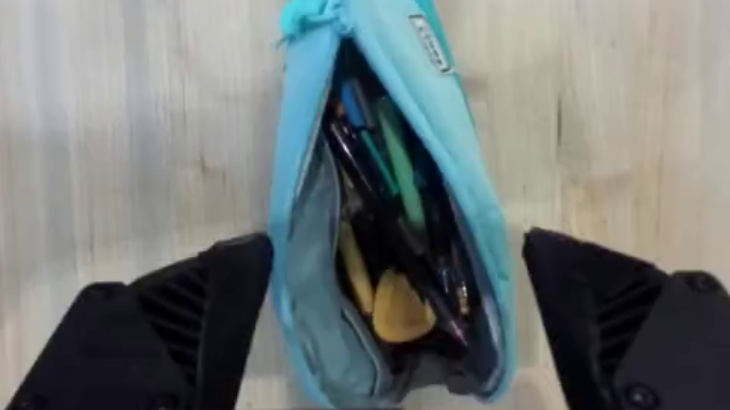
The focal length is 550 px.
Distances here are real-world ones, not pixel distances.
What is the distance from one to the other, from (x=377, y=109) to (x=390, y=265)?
0.273ft

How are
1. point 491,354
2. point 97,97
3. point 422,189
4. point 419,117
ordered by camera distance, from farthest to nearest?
point 97,97
point 422,189
point 491,354
point 419,117

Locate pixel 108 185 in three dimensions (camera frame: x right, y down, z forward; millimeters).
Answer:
(-144, -11, 319)

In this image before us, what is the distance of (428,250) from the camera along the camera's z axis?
28.9 cm

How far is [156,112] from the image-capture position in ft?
1.044

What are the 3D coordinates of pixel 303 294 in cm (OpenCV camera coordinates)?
(-2.7, 4.0, 24.8)

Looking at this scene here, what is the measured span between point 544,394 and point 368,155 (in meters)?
0.188

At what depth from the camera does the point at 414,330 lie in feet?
0.979

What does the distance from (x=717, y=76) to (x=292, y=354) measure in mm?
303

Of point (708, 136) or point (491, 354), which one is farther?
point (708, 136)

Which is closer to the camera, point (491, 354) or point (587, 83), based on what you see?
point (491, 354)

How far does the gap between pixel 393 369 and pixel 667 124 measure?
0.732 feet

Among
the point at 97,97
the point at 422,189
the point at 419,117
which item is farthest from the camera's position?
the point at 97,97

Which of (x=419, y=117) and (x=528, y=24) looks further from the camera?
(x=528, y=24)

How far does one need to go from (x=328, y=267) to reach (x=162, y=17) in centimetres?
17.2

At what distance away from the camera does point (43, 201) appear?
1.043ft

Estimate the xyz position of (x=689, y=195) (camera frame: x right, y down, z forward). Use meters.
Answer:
(0.204, -0.006, 0.336)

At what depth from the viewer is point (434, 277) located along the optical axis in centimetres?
29.1

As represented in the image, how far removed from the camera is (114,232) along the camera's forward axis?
1.052ft

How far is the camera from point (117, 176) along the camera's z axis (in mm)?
319

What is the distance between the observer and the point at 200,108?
0.319 m

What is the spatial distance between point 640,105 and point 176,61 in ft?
0.904

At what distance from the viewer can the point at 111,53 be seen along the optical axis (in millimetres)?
315
